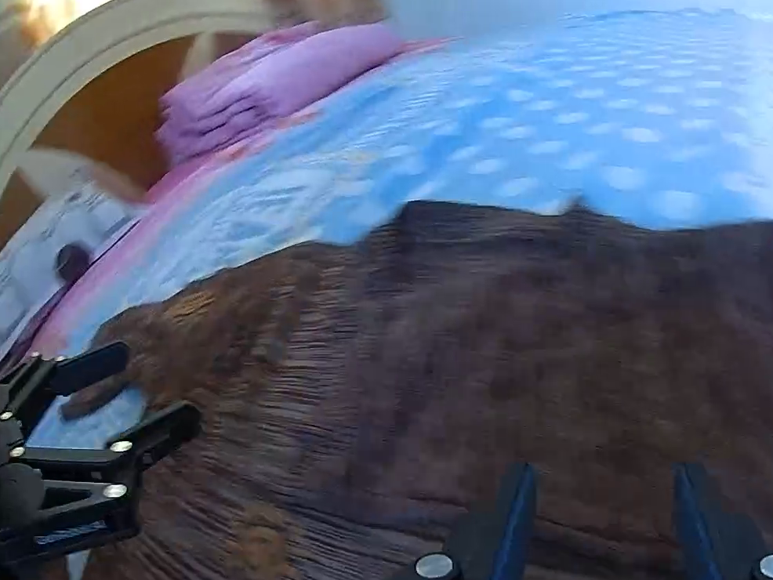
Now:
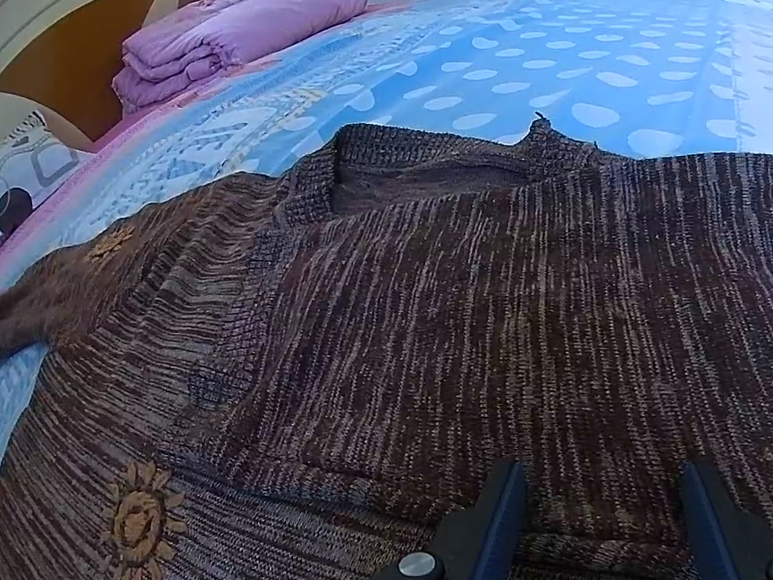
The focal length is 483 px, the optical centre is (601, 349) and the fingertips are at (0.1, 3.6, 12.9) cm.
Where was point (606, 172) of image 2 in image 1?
[629, 244]
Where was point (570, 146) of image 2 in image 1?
[600, 222]
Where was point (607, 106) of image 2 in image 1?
[632, 166]
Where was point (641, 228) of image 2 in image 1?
[657, 295]
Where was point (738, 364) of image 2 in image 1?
[733, 407]
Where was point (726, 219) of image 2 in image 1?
[728, 282]
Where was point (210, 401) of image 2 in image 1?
[318, 452]
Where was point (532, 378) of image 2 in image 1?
[572, 422]
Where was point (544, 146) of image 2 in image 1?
[579, 223]
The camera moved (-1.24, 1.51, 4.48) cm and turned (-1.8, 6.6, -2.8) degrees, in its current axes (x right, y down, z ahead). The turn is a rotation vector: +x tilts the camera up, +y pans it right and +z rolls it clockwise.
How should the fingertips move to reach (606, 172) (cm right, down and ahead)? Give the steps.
In image 1: (629, 244)
Lens distortion: too large to triangulate
Depth ≈ 19.2 cm
Right of the camera ≈ 0.2 cm
Down from the camera ≈ -7.4 cm
Offset = (right, down, depth) − fingertips = (0.2, -7.4, 19.2) − (0.1, 3.6, 12.9) = (0.1, -11.0, 6.3) cm
Would closing now pinch that exact spot? no
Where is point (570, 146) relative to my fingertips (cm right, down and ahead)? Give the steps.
In image 1: (600, 222)
Lens distortion: too large to triangulate
Depth ≈ 20.6 cm
Right of the camera ≈ -1.4 cm
Down from the camera ≈ -9.2 cm
Offset = (right, down, depth) − fingertips = (-1.4, -9.2, 20.6) − (0.1, 3.6, 12.9) = (-1.5, -12.8, 7.7) cm
Would closing now pinch that exact spot? no
